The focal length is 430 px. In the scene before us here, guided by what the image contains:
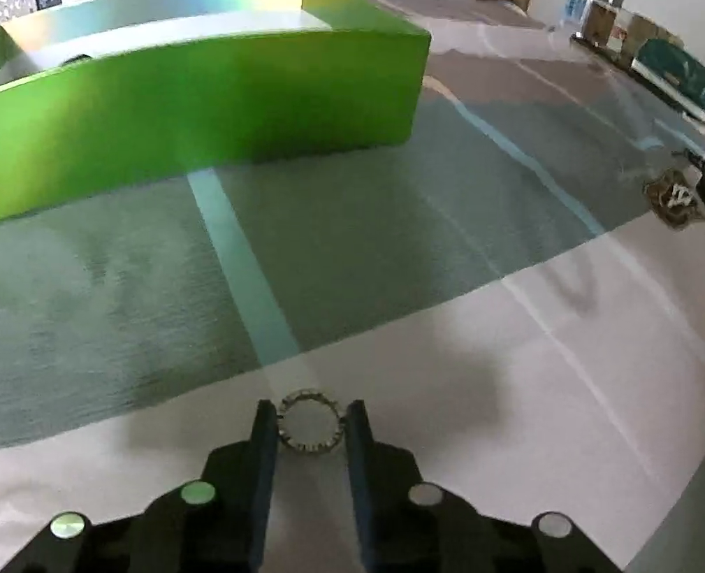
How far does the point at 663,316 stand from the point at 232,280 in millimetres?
227

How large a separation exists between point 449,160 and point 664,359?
16.9 centimetres

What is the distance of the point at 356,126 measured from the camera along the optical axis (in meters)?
0.230

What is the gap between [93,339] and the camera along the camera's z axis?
0.446 ft

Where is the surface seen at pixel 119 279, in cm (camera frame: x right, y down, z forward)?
(-9.3, -0.3, 15.5)

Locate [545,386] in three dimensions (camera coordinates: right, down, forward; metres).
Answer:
(0.077, 0.038, 0.155)

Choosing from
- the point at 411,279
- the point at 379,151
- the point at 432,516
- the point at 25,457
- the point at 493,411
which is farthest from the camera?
the point at 379,151

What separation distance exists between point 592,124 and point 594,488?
0.366 metres

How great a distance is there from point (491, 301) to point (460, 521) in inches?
4.80

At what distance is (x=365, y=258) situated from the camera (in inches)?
7.24

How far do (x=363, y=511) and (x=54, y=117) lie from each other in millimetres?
193

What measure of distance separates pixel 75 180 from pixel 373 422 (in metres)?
0.177

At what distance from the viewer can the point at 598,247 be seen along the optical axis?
224mm

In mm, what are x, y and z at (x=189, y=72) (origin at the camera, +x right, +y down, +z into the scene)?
(-70, -96, 164)

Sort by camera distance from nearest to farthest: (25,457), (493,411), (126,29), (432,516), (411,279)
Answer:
1. (432,516)
2. (25,457)
3. (493,411)
4. (411,279)
5. (126,29)

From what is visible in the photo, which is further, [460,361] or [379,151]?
[379,151]

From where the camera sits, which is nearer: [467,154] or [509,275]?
[509,275]

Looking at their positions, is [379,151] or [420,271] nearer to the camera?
[420,271]

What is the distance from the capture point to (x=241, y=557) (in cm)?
6.2

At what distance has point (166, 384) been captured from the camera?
13.1cm

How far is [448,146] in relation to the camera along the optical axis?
0.866 feet

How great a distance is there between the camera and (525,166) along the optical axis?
267mm

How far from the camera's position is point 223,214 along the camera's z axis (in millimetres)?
189
